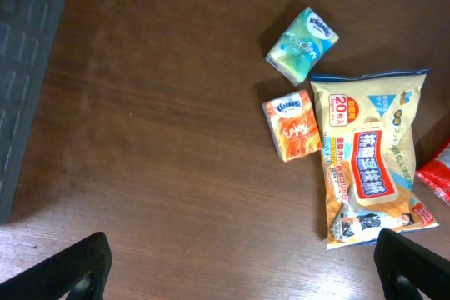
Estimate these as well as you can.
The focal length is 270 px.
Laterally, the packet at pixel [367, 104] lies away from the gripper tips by 14.4 cm right.
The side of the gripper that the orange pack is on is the right.
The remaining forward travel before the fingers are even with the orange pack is 22.8 cm.
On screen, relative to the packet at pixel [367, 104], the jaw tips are lower.
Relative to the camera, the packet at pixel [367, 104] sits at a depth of 31.9 cm.
